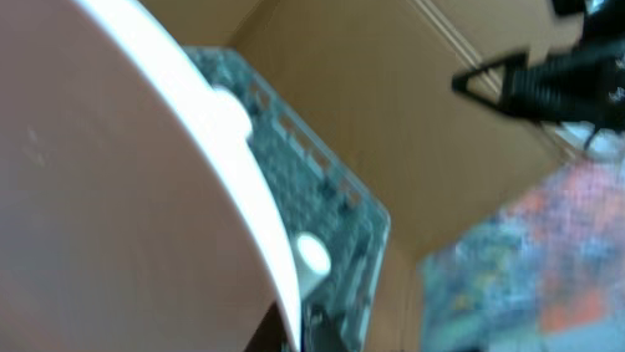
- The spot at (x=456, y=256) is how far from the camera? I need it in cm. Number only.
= 102
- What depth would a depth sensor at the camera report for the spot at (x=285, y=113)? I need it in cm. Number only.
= 85
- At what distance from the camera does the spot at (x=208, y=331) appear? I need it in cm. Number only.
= 12
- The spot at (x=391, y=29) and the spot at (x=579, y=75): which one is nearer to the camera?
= spot at (x=579, y=75)
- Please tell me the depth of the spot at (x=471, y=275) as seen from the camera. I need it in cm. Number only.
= 102
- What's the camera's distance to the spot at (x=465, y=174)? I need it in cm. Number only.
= 96
